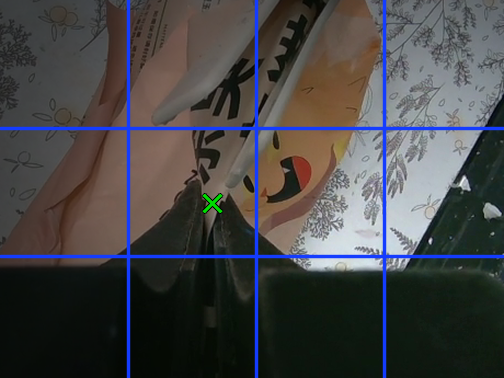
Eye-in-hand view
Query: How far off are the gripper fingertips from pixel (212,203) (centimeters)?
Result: 3.1
